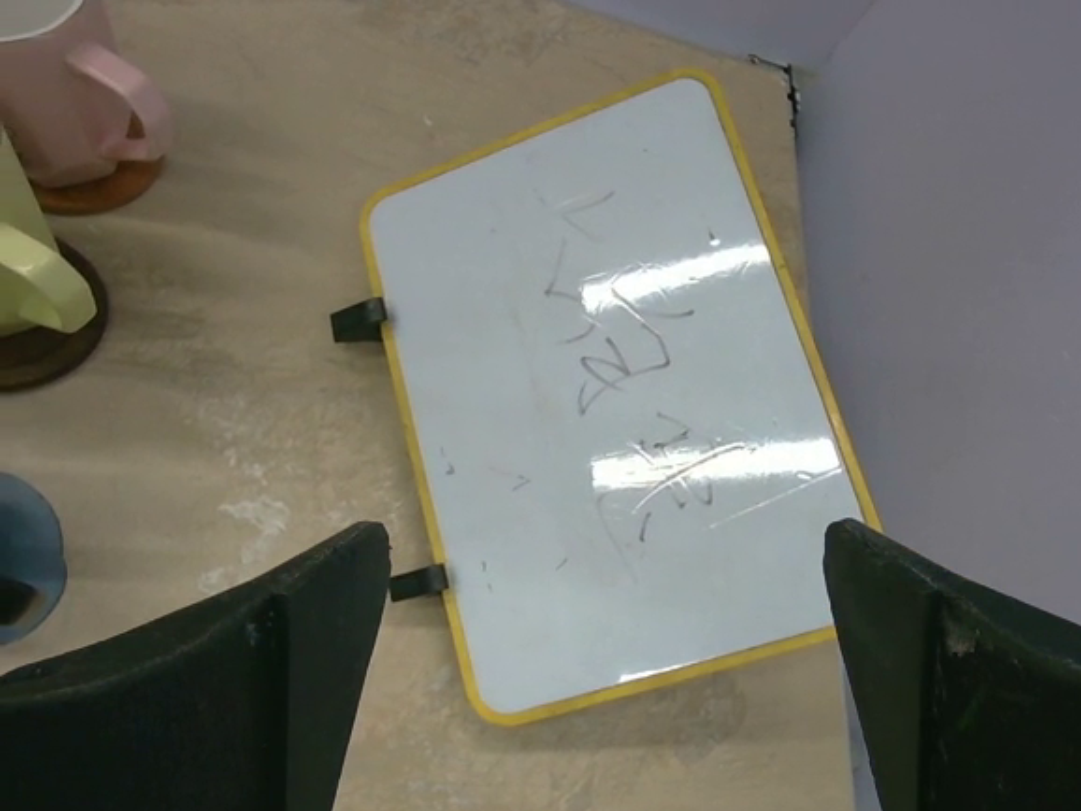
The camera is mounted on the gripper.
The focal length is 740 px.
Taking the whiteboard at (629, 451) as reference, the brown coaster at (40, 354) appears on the left side in the photo.
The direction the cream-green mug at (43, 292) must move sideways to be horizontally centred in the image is right.
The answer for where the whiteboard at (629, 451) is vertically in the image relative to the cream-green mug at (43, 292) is down.
